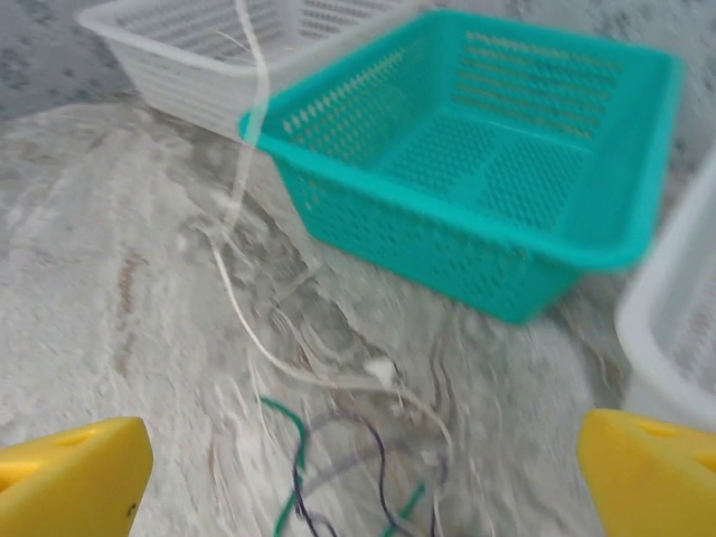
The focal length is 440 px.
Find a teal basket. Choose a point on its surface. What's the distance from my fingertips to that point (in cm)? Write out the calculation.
Where the fingertips would meet: at (364, 434), depth ≈ 9.3 cm
Teal basket: at (481, 156), depth ≈ 46.5 cm
Forward = object depth - fingertip depth = 46.5 - 9.3 = 37.2 cm
Right of the fingertips ≈ 12.9 cm
Down from the fingertips ≈ -15.6 cm
Straight-line distance = √(forward² + right² + down²) = √(37.2² + 12.9² + (-15.6)²) = 42.4 cm
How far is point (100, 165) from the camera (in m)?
0.442
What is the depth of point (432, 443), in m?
0.251
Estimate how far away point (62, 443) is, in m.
0.078
